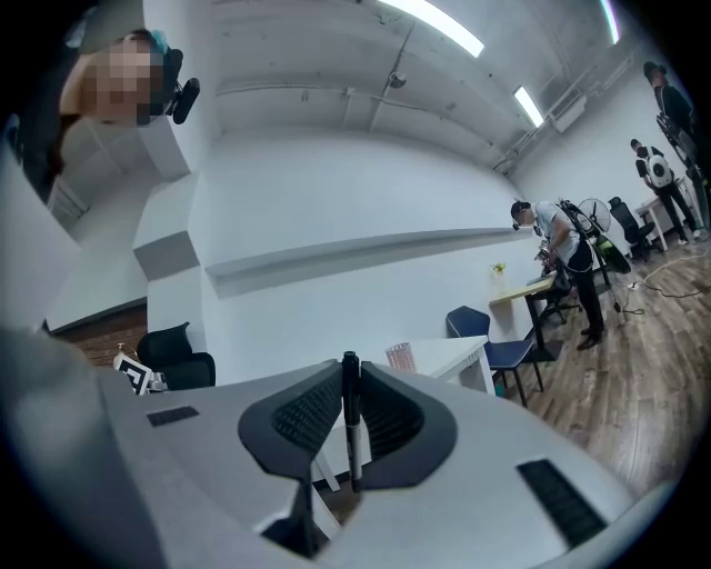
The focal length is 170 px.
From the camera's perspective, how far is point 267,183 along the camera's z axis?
1088 millimetres

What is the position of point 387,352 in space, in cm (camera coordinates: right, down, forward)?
(10.8, 24.6, 54.3)

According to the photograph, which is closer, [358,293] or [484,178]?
[358,293]

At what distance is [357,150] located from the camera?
5.031 ft

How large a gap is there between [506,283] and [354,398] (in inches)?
96.64

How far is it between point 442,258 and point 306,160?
5.108 ft

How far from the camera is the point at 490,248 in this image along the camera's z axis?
1.841m

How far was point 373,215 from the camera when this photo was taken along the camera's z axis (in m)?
1.214

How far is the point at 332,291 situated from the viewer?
3.628ft

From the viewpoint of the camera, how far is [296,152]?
4.267ft

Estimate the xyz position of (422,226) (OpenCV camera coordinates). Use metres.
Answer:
(0.565, -0.461, 1.318)

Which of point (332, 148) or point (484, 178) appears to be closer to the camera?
point (332, 148)

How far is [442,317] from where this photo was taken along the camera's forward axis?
1255 millimetres

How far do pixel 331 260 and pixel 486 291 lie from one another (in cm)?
160.8

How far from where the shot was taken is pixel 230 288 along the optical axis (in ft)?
3.073

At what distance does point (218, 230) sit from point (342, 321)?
99.9cm

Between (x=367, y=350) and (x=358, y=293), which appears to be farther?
(x=358, y=293)

